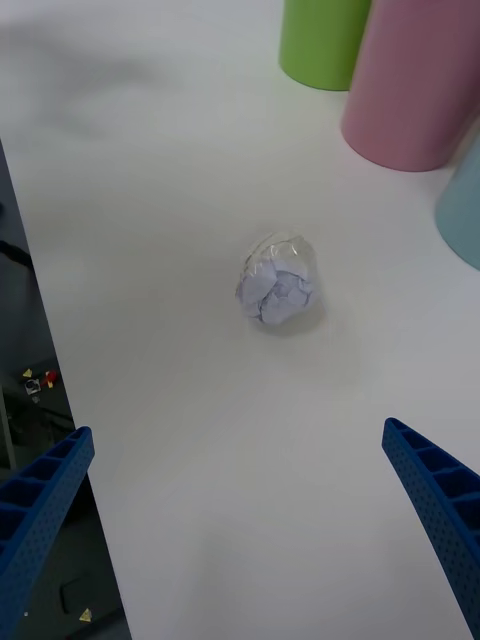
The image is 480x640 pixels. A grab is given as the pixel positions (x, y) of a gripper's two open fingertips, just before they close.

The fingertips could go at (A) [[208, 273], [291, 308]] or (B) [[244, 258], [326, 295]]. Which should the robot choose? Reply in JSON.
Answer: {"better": "B", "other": "slips"}

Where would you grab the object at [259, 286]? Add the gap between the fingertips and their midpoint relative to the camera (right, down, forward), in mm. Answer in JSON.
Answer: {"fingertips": [[231, 269], [329, 292]], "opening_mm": 85, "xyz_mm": [37, -36, 332]}

